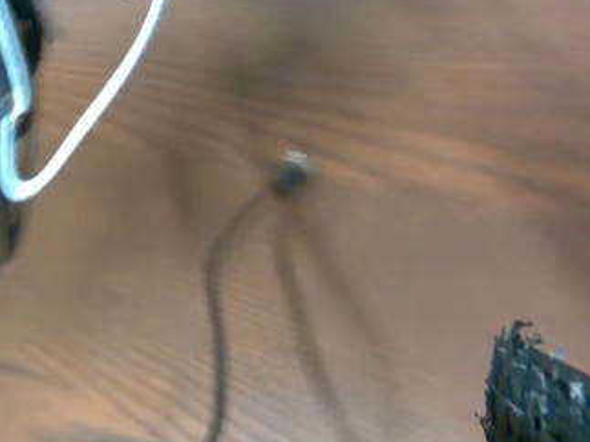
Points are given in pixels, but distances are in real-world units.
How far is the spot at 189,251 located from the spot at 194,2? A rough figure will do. 22 centimetres
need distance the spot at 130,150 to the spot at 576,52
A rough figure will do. 29 centimetres
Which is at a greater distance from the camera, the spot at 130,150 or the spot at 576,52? the spot at 130,150
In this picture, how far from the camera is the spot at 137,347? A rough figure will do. 37 centimetres
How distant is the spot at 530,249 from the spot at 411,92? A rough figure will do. 12 centimetres
